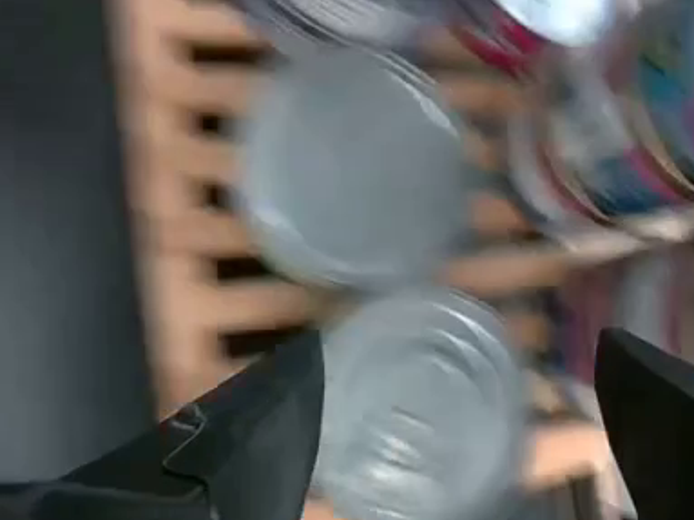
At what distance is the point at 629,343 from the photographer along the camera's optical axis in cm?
9.2

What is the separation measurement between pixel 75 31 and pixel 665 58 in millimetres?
343

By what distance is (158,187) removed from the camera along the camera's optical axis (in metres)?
0.213

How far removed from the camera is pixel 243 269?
0.714 ft

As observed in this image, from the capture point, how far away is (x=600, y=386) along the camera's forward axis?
3.92 inches

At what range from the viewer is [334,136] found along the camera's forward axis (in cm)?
20.1

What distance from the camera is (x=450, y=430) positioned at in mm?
197

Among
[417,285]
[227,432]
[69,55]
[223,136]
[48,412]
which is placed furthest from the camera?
[69,55]

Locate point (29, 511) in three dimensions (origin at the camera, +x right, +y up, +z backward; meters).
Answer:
(-0.019, -0.015, -0.038)

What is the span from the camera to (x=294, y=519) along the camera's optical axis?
0.287 feet

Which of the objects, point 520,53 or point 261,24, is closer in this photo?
point 261,24

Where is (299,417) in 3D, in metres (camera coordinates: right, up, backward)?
(-0.007, -0.023, -0.088)

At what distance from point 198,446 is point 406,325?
0.136 m

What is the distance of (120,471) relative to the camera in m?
0.063

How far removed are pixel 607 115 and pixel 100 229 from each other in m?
0.292

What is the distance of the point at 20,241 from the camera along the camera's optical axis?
35.2cm

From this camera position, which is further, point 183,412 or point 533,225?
point 533,225

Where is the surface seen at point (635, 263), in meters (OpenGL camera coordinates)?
(0.108, -0.001, -0.210)

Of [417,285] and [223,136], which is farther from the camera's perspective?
[223,136]

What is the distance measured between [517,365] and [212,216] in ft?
0.398

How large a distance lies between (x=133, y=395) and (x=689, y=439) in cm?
33.4

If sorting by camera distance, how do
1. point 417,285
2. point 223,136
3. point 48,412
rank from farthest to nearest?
point 48,412, point 223,136, point 417,285

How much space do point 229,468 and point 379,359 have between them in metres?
0.131
